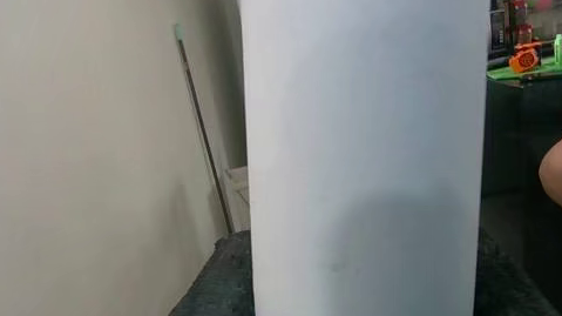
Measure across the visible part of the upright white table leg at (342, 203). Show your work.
Actual size ≈ 3.0 cm
Edge pixels: (250, 203), (479, 203)
Size in pixels = 479 - 250 = 229 px
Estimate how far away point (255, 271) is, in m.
0.066
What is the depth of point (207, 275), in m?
0.074
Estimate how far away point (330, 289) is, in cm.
5.7
